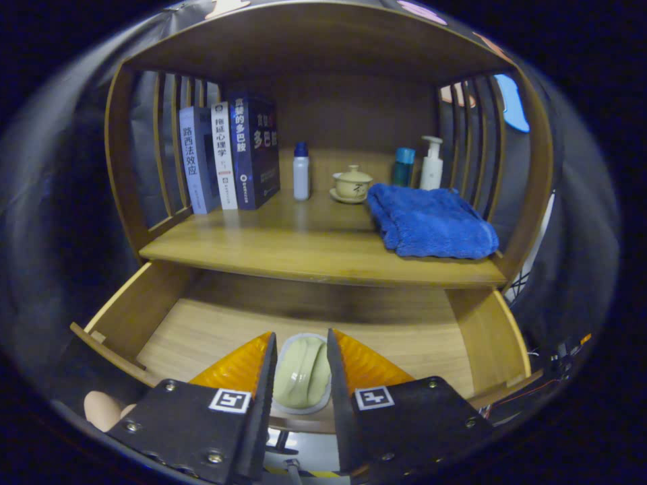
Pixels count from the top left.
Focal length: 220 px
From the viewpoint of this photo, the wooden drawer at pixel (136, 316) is 8.6 in away.
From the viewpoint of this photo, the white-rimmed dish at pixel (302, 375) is 7.4 in away.
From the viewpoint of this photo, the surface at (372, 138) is 18.0 in away.
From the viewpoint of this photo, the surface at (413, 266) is 9.8 in away.
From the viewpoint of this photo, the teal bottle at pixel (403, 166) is 16.2 in away.
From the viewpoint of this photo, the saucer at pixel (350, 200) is 17.0 in away.
